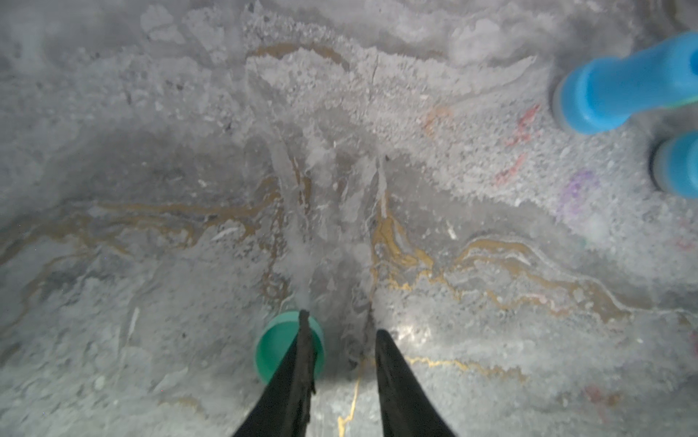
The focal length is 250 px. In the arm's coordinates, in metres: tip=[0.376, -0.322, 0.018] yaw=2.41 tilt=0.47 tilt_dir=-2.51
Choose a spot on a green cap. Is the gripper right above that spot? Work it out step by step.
Green cap: at (277, 346)
Spot straight below the gripper: (343, 338)
Error right in the image: about -0.025 m
Error up in the image: about 0.000 m
Image right, in the arm's axes = (cos(yaw), sin(yaw)) = (cos(2.41), sin(2.41)) = (-0.744, 0.668)
Image up, in the arm's axes = (-sin(yaw), cos(yaw)) = (-0.668, -0.744)
Move = error right * image right + error up * image up = -0.025 * (-0.744, 0.668) + 0.000 * (-0.668, -0.744) = (0.019, -0.017) m
Target = tip + move = (0.376, -0.322) + (0.019, -0.017) = (0.395, -0.339) m
Distance to move = sqrt(0.019^2 + (-0.017)^2) = 0.025 m
Lined up (within 0.02 m)? 0.025 >= 0.02, so no
